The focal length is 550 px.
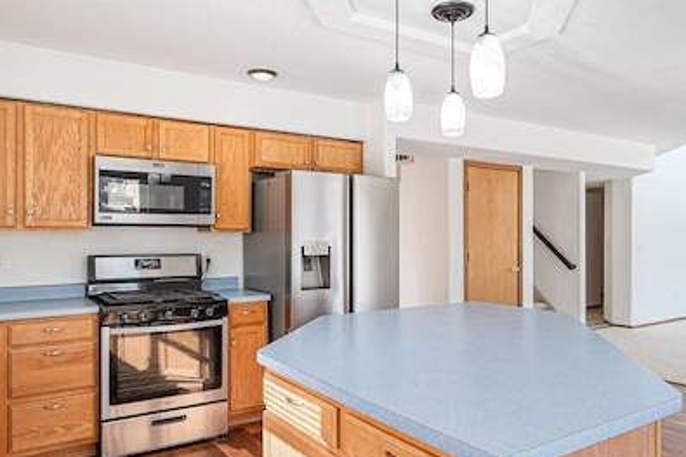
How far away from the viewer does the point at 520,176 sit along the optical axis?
6.02m

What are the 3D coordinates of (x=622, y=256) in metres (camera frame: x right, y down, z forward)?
(3.80, 0.38, 7.30)

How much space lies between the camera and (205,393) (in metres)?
3.39

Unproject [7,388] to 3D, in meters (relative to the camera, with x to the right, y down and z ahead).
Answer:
(-1.75, 0.84, 2.90)

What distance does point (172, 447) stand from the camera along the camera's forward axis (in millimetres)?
3292

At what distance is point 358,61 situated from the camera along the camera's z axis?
10.9 ft

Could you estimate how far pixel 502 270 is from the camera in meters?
5.90

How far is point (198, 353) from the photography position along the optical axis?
3.36 m

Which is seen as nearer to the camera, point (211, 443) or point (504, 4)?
point (504, 4)

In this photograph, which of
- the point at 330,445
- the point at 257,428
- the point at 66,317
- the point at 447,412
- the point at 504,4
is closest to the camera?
the point at 447,412

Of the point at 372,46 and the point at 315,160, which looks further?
the point at 315,160

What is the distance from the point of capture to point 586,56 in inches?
129

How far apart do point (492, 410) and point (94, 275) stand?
2.98 meters

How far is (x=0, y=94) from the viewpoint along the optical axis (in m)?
3.10

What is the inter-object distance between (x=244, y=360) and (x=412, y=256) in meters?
2.59

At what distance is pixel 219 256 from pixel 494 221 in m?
3.11

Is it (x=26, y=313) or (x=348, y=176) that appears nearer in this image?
(x=26, y=313)

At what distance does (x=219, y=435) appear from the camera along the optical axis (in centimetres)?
344

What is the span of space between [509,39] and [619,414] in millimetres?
2288

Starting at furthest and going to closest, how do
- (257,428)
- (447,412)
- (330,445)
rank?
(257,428)
(330,445)
(447,412)

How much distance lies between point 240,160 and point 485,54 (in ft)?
7.64

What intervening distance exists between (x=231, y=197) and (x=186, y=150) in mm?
424

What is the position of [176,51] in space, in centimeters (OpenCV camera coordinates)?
(-95, -102, 320)
